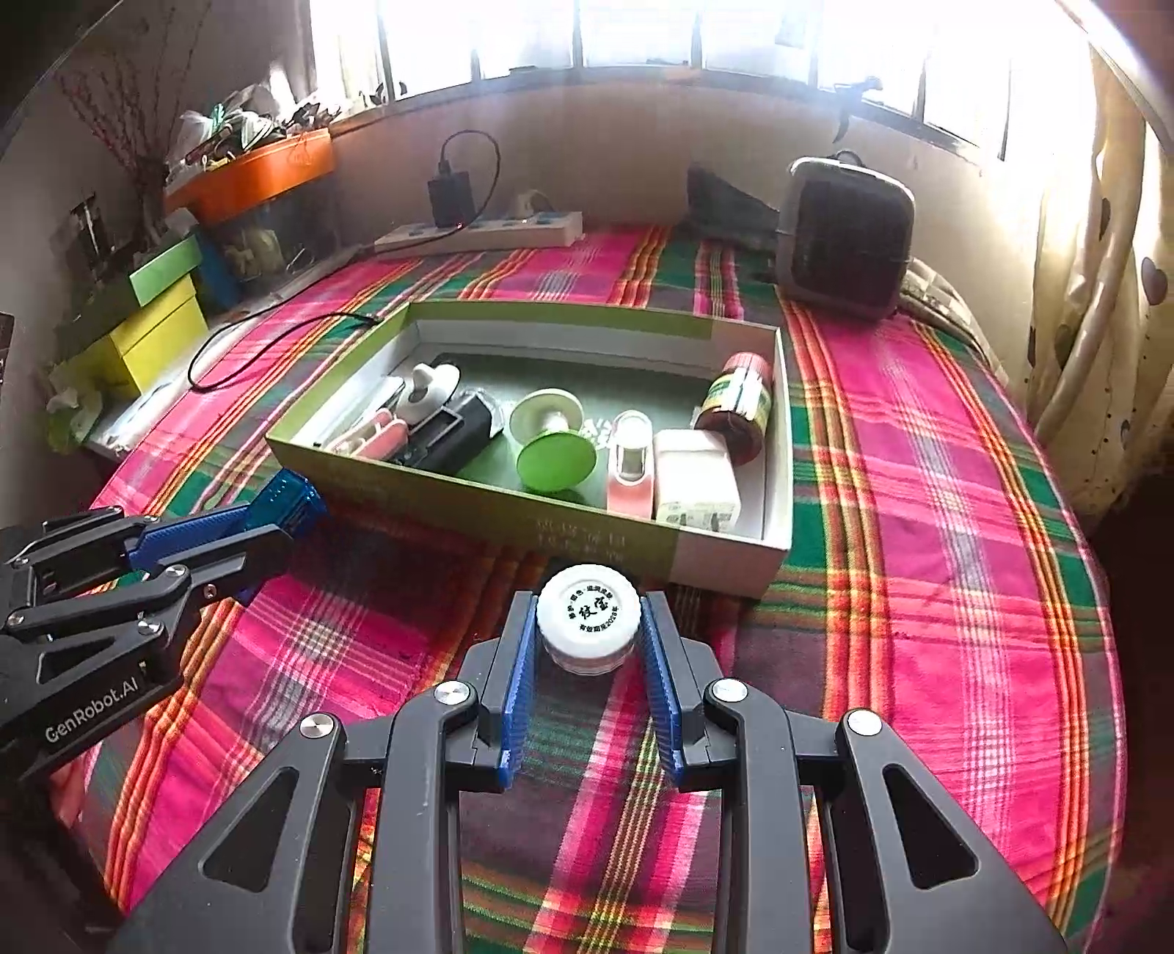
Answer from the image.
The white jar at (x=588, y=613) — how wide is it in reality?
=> Somewhere near 2.6 centimetres.
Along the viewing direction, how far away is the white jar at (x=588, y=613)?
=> The camera is 11.2 centimetres from the white jar at (x=588, y=613).
